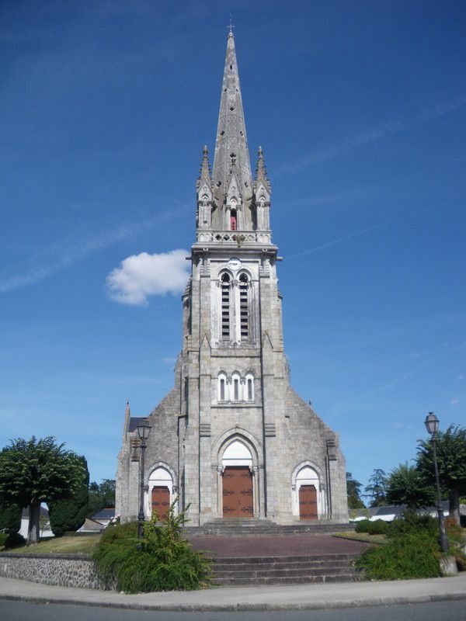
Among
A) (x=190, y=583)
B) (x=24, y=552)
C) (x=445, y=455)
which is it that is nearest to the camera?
(x=190, y=583)

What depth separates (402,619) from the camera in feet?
40.5

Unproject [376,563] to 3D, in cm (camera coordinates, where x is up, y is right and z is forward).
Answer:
(-742, 421, 1862)

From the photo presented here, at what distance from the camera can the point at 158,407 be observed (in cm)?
4066

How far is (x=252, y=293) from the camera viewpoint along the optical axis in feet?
138

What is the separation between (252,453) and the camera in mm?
38531

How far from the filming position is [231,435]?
38719mm

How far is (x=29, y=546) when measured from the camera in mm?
32062

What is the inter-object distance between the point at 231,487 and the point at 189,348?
8829 millimetres

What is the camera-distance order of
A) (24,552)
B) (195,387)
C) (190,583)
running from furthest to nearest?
1. (195,387)
2. (24,552)
3. (190,583)

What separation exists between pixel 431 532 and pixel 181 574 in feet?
26.6

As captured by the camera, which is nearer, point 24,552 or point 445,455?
point 24,552

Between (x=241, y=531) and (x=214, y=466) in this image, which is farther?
(x=214, y=466)

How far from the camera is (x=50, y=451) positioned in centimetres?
3422

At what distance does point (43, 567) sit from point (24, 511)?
2407 inches

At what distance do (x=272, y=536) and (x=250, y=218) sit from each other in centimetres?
2275

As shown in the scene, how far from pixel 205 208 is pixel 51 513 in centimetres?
2242

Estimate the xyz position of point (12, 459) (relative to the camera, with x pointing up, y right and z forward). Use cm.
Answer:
(-787, -1166, 3359)

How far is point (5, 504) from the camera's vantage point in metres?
34.8

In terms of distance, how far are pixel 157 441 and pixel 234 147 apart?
72.3 ft

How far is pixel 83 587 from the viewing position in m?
19.8

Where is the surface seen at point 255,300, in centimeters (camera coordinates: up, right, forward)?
(64, 150, 4166)
